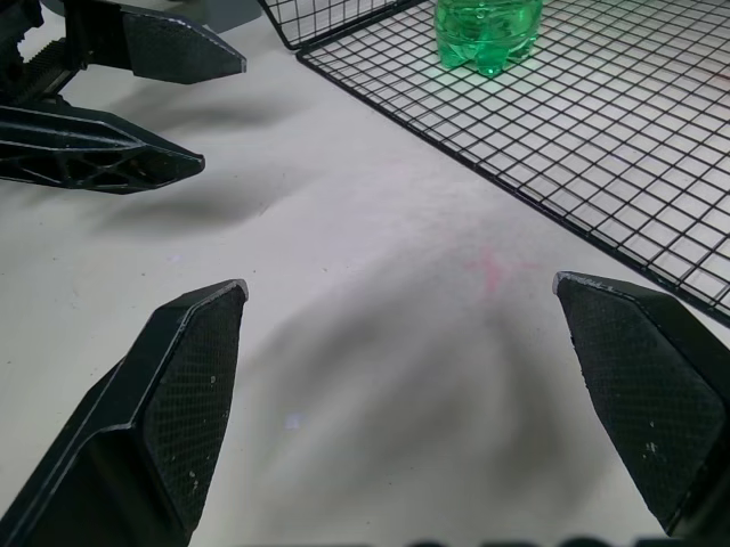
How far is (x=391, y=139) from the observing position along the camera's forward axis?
0.780ft

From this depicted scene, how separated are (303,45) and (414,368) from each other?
24.6 centimetres

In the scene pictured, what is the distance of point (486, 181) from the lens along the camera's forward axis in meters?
0.21

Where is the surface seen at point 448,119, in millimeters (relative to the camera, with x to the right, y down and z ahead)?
(49, -83, 245)

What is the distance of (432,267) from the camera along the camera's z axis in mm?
181

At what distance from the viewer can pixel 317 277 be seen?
0.599ft

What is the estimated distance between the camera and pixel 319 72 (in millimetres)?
283

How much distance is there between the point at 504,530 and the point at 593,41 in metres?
0.29

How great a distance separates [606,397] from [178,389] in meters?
0.07

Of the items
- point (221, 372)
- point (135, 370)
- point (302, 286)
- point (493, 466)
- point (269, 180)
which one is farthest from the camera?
point (269, 180)

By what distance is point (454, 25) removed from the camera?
25.2 cm

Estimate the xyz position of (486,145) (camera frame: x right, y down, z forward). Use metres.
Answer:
(0.064, -0.064, 0.228)

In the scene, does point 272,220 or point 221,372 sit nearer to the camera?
point 221,372

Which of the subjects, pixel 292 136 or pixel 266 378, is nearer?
pixel 266 378

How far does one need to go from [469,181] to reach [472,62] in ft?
0.33

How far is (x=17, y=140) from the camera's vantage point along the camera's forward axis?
0.13m

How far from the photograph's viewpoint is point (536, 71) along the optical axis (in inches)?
10.45

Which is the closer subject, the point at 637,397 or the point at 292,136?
the point at 637,397

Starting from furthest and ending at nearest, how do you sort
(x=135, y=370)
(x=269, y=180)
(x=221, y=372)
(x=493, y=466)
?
(x=269, y=180), (x=493, y=466), (x=221, y=372), (x=135, y=370)

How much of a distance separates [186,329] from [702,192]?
0.22 meters

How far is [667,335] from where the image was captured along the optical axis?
6.7 cm

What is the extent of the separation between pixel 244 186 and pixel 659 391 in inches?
7.67

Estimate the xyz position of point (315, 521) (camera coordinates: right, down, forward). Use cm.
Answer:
(-1.3, 7.1, 12.6)
